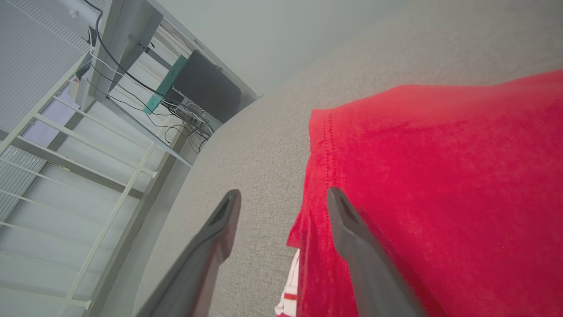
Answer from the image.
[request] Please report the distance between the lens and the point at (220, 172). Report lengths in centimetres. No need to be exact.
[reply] About 42 centimetres.
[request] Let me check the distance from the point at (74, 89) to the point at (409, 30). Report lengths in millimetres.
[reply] They're about 1475 millimetres apart.
